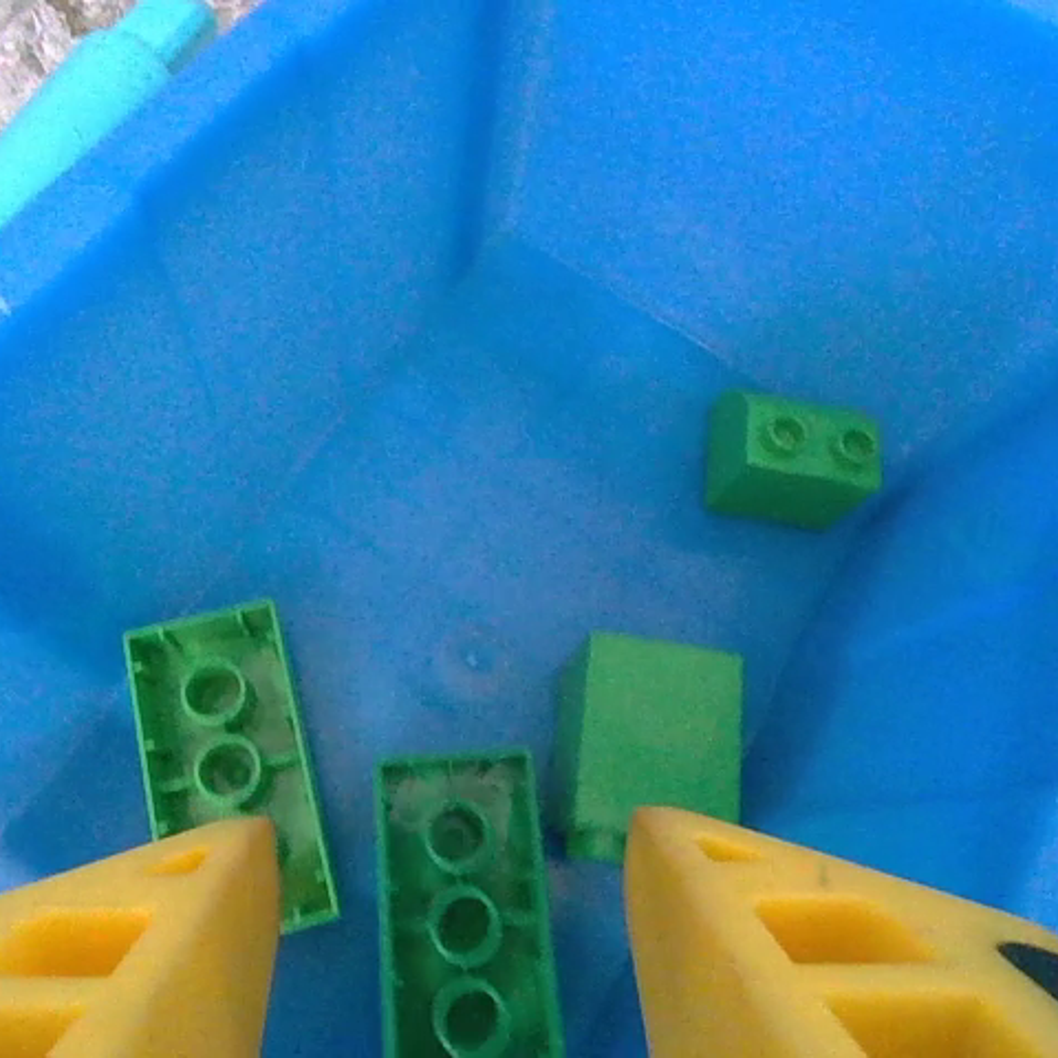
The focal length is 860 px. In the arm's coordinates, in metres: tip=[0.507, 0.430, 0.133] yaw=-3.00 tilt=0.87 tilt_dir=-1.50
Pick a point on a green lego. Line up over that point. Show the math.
Green lego: at (461, 915)
Spot straight below the gripper: (425, 882)
Gap right in the picture ≈ 0.007 m
Gap up in the picture ≈ -0.006 m
Picture right, in the arm's axes = (cos(yaw), sin(yaw)) = (cos(-3.00), sin(-3.00)) = (-0.990, -0.141)
Picture up, in the arm's axes = (-sin(yaw), cos(yaw)) = (0.141, -0.990)
Move = gap right × picture right + gap up × picture up = 0.007 × (-0.990, -0.141) + (-0.006) × (0.141, -0.990) = (-0.008, 0.005) m
Target = tip + move = (0.507, 0.430) + (-0.008, 0.005) = (0.499, 0.435) m
Distance to move = √((-0.008)² + 0.005²) = 0.009 m
Lined up already (within 0.02 m)? 0.009 < 0.02, so yes
